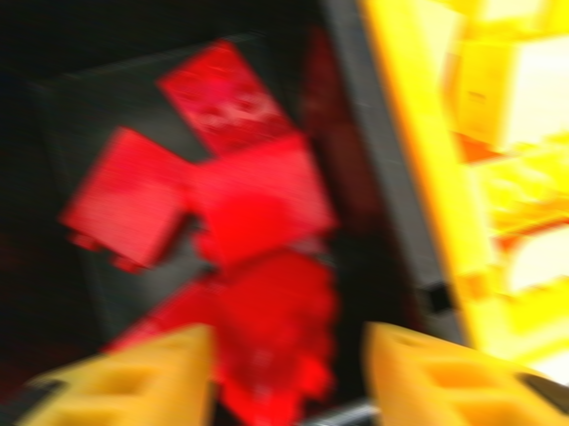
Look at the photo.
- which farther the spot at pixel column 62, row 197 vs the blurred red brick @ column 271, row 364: The spot at pixel column 62, row 197.
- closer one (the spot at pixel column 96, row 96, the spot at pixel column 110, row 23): The spot at pixel column 110, row 23.
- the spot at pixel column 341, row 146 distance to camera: 10 cm.
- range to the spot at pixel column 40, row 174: 13 cm.
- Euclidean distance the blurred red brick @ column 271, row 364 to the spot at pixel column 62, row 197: 11 cm.
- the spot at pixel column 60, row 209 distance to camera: 14 cm.
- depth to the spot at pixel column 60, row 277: 13 cm.
